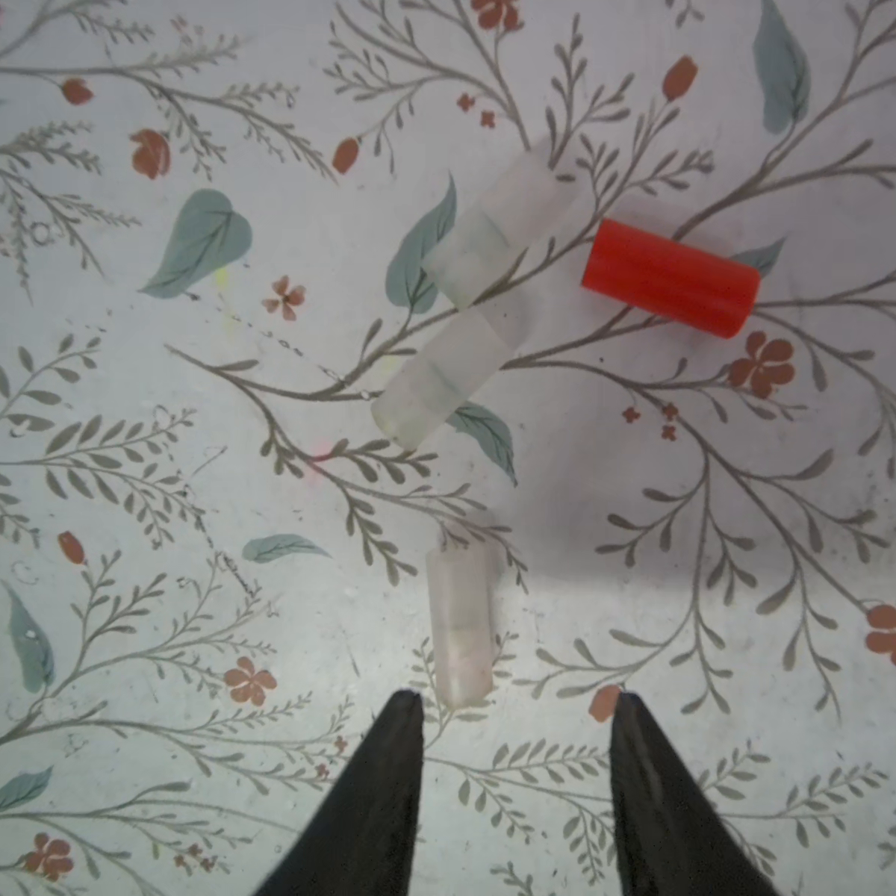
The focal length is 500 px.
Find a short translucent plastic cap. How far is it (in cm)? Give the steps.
Position in the image: (462, 620)
Endpoints: (431, 625), (494, 625)
Apparent size = 494 - 431 = 63 px
Actual size ≈ 1.8 cm
Depth = focal length * actual size / apparent size = 500 * 1.8 / 63 = 14.3 cm
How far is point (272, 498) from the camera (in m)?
0.139
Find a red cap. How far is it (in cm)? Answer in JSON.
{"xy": [669, 275], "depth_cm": 11.3}
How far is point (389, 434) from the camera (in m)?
0.123
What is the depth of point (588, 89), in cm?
12.3
